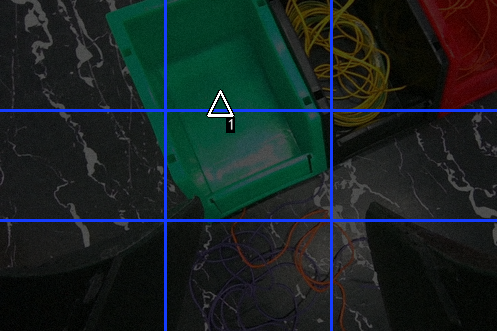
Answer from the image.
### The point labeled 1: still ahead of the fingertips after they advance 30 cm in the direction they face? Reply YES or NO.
NO.

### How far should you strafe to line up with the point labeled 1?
For the point labeled 1: 6.5 cm left.

